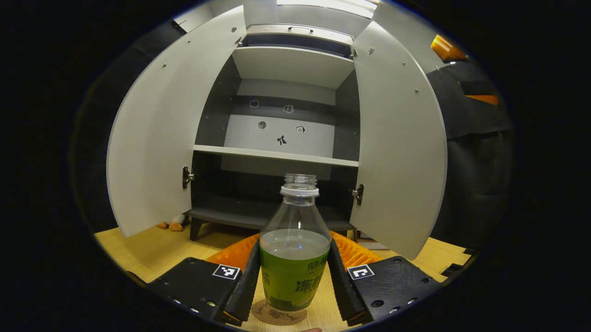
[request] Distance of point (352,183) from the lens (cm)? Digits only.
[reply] 41.3
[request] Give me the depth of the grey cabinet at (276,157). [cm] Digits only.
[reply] 34.0
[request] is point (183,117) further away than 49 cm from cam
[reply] No.
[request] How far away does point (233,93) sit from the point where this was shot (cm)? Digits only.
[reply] 52.6
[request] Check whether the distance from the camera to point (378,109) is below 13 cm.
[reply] No.
